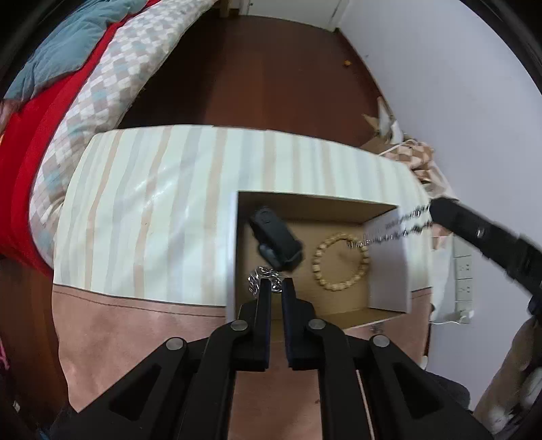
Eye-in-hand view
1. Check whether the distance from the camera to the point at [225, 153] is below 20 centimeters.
no
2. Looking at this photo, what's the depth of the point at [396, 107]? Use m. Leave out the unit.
0.864
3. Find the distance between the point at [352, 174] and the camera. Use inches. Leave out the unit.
10.9
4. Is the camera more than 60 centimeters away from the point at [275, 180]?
no
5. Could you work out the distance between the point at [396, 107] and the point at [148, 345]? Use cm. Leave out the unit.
135.7
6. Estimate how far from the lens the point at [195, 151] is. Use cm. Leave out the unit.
23.5
